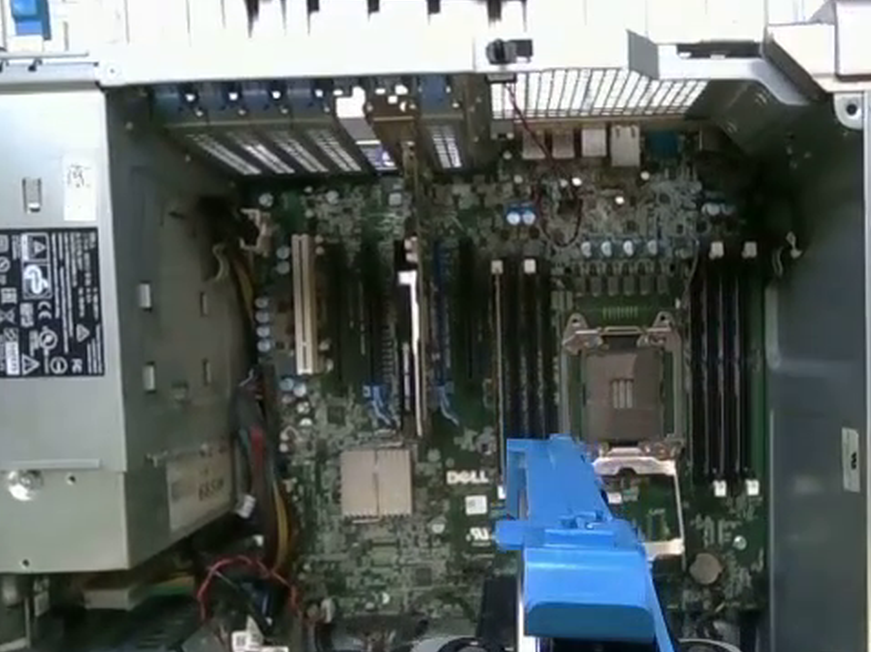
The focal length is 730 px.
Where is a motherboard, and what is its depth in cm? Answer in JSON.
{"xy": [443, 319], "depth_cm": 45.5}
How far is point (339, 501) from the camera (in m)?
0.465
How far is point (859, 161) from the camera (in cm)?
32.3
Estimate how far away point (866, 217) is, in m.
0.323
